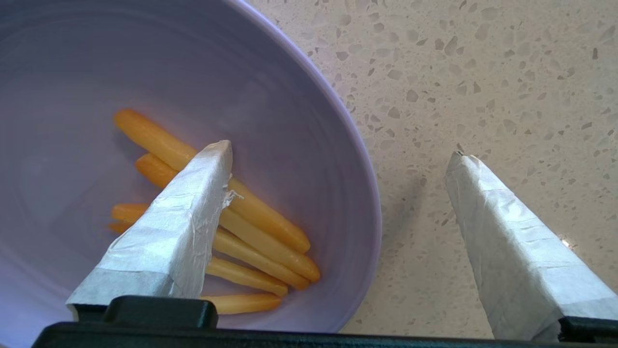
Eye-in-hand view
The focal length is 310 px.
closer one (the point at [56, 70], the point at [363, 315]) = The point at [56, 70]
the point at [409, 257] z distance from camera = 6 inches
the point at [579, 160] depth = 5 inches
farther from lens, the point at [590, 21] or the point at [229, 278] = The point at [229, 278]
